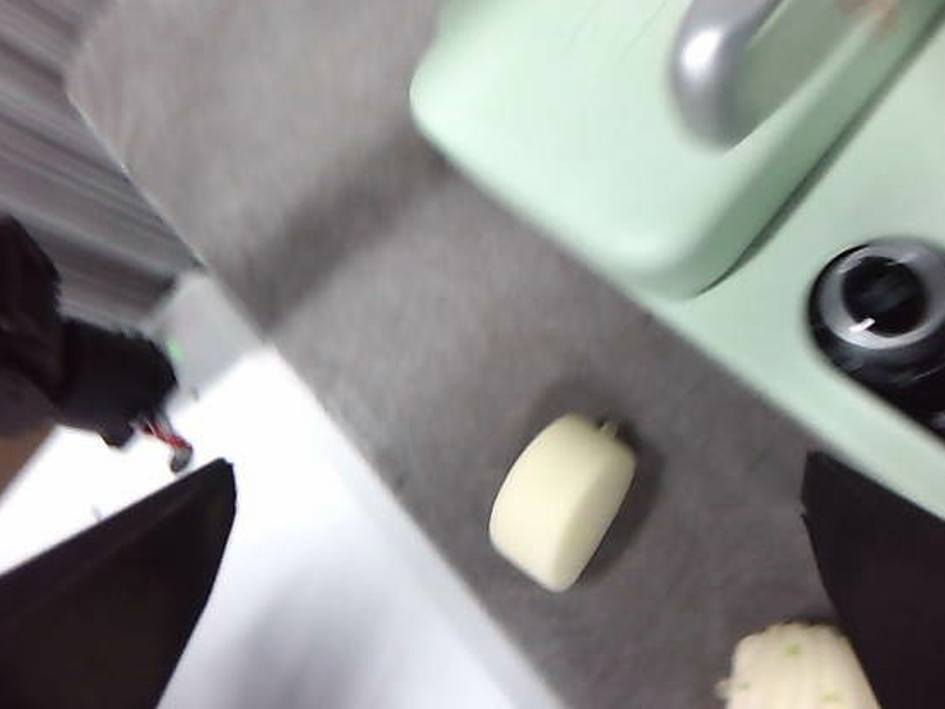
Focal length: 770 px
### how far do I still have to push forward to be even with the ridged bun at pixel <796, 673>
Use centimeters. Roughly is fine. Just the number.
8

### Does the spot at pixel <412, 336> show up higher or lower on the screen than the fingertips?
higher

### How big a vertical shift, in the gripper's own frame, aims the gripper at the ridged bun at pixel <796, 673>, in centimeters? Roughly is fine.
13 down

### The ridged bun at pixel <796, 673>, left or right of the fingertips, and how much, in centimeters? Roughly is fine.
9 to the right

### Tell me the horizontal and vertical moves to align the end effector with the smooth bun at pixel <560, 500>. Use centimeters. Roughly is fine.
2 to the right; 11 down

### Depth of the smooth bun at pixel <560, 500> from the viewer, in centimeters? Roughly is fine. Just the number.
29

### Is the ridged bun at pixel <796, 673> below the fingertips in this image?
yes

